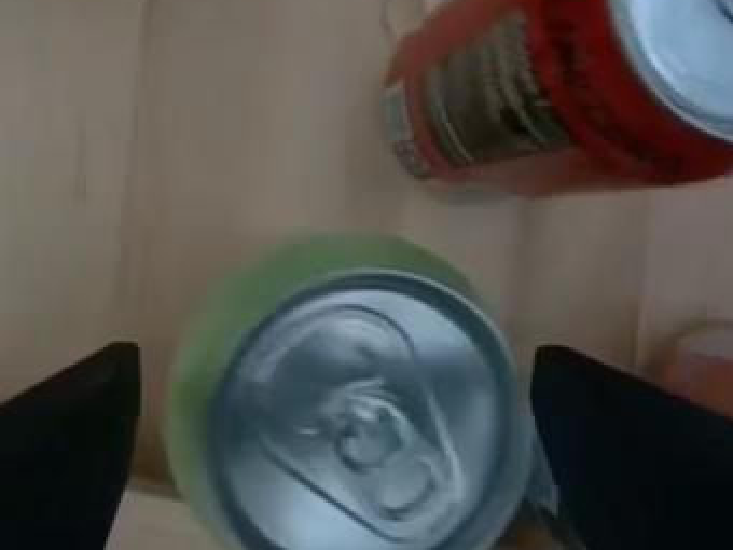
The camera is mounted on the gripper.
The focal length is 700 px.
If the robot was trying to centre the red can at pixel (656, 39), did its aim overshoot to the left? Yes.
In the horizontal range covered by the green can at pixel (350, 432) and the red can at pixel (656, 39), is the red can at pixel (656, 39) at the left or right end? Right.
